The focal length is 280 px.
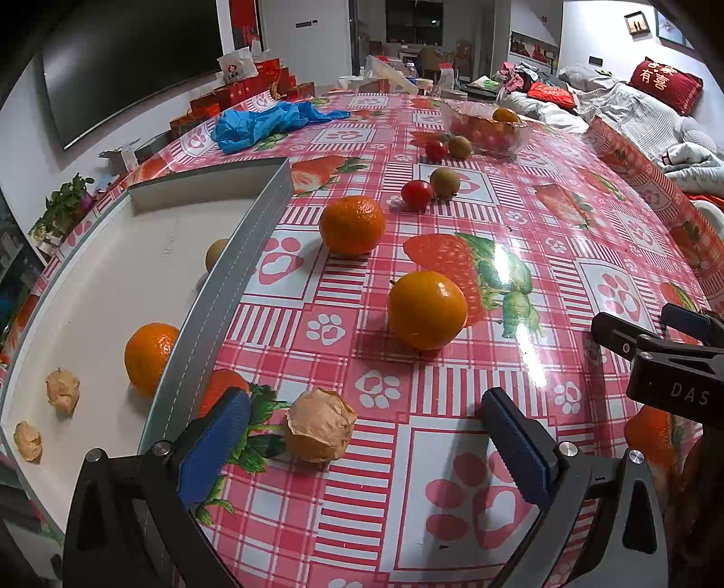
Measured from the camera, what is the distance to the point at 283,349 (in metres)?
0.131

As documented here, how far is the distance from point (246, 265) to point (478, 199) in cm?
18.8

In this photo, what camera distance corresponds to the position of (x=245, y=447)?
0.335 feet

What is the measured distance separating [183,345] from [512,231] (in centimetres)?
21.8

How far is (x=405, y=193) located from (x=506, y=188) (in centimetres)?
11.5

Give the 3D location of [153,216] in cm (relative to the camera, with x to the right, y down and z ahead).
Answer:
(-21.7, -9.5, 21.5)

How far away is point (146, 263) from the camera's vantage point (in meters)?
0.172

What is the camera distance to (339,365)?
126 millimetres

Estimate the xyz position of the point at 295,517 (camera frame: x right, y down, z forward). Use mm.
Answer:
(-27, 81, 85)

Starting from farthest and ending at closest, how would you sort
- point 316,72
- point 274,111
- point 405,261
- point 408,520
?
point 316,72 → point 274,111 → point 405,261 → point 408,520

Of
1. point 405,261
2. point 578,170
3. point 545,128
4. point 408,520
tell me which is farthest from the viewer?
point 545,128

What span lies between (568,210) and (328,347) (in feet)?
0.840

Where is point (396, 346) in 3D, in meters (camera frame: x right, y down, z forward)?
(0.015, 0.018, 0.131)

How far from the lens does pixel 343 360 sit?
0.418 ft

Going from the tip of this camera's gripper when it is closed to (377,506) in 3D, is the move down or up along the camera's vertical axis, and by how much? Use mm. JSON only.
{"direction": "down", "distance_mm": 41}

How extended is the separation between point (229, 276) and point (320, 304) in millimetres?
51

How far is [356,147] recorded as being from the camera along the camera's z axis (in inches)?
11.05

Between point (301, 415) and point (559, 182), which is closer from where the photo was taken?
point (301, 415)

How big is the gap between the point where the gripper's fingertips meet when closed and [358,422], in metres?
0.024

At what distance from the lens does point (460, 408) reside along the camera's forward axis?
11.1 cm

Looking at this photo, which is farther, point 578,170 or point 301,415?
point 578,170

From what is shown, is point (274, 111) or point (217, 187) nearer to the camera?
point (217, 187)

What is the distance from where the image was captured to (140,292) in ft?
0.504

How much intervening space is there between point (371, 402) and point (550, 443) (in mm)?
74

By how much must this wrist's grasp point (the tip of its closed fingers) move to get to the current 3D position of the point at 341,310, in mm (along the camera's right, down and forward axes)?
(-11, -34, 14)

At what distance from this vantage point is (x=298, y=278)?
159 millimetres

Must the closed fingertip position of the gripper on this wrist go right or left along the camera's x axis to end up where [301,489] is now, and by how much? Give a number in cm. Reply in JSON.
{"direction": "left", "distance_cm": 2.5}
